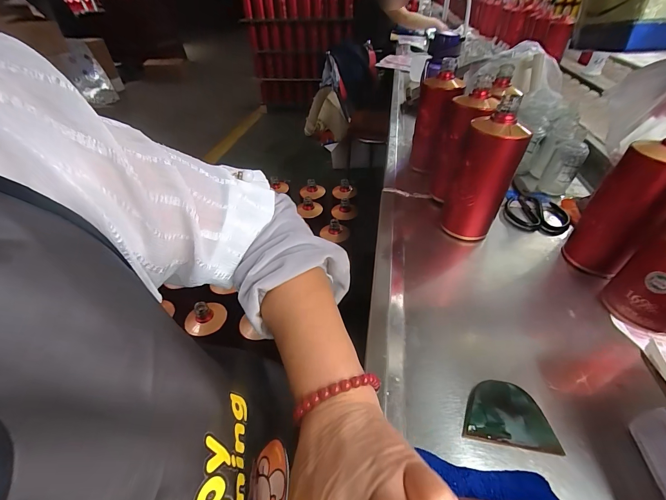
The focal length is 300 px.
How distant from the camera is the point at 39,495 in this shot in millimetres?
104

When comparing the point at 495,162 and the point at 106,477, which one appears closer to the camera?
the point at 106,477

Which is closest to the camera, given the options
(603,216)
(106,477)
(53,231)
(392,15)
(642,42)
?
(106,477)

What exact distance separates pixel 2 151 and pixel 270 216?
0.574 feet

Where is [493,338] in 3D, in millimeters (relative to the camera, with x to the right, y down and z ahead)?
(369, 203, 700)

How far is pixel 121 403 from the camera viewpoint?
5.54 inches

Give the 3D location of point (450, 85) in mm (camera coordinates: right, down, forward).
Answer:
(223, -312, 576)

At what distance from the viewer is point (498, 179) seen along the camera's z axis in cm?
45.2

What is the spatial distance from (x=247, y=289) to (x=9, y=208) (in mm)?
154

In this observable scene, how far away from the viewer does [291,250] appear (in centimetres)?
27.2

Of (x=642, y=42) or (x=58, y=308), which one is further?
(x=642, y=42)

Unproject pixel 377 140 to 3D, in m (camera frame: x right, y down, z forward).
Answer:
(0.226, -0.556, 1.548)

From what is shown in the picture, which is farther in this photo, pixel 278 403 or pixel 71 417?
pixel 278 403

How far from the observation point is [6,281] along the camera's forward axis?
0.418 feet

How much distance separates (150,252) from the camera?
0.21 meters

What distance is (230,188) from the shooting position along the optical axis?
0.883ft

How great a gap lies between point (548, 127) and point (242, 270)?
73.8cm

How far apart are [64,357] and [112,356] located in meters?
0.02

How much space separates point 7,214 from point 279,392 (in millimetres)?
378

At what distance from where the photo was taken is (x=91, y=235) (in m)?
0.17

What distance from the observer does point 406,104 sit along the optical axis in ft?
3.33

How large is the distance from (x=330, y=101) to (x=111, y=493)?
1.61m

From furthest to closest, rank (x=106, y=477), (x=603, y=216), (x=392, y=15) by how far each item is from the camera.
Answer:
1. (x=392, y=15)
2. (x=603, y=216)
3. (x=106, y=477)
